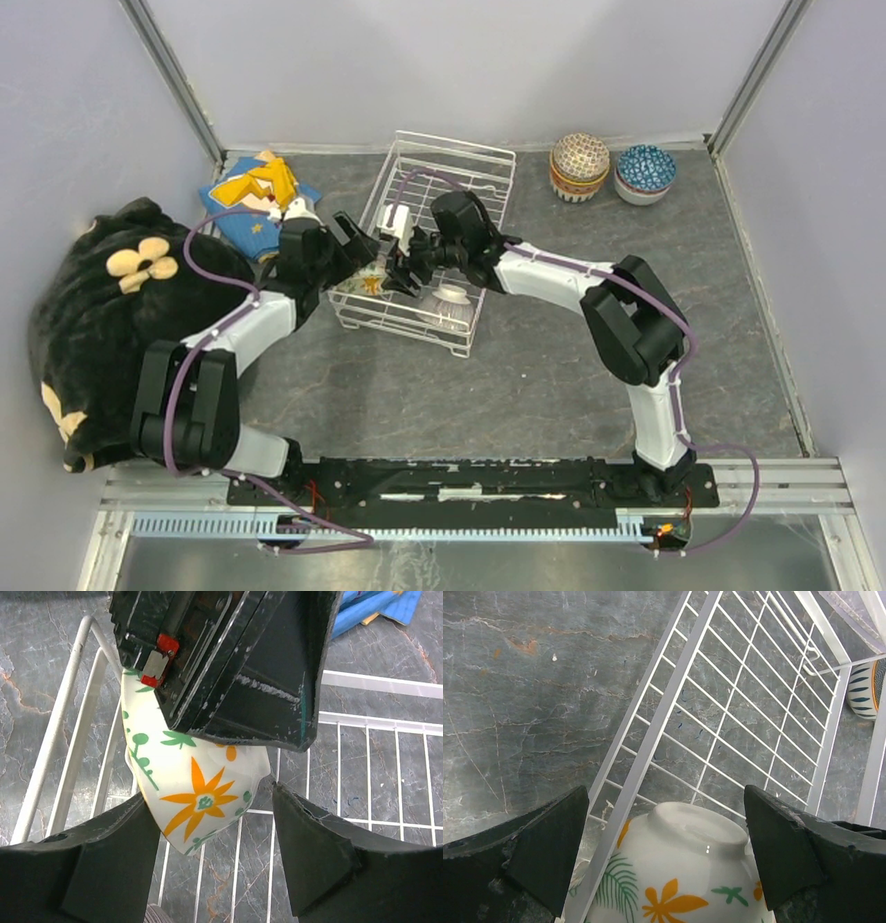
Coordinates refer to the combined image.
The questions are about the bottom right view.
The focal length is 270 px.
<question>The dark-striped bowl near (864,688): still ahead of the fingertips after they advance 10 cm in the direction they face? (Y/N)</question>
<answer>Y</answer>
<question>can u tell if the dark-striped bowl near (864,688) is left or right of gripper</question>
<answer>right</answer>
